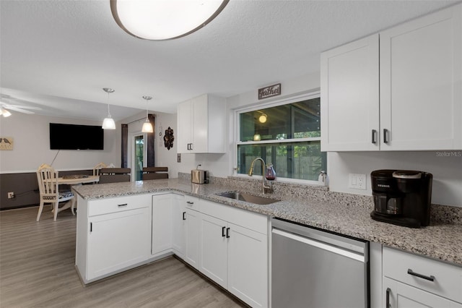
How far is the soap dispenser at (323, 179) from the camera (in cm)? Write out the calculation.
Opposite edges: (323, 170), (323, 185)
True size ≈ 15.0 cm
Size in the image = 185 − 170 = 15 px
Focal length ≈ 220 px
Depth = focal length × true size / size in the image = 220 × 15.0 / 15 = 220.0 cm
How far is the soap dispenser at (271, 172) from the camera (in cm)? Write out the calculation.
Opposite edges: (270, 164), (270, 181)
True size ≈ 18.6 cm
Size in the image = 181 − 164 = 17 px
Depth = focal length × true size / size in the image = 220 × 18.6 / 17 = 240.7 cm
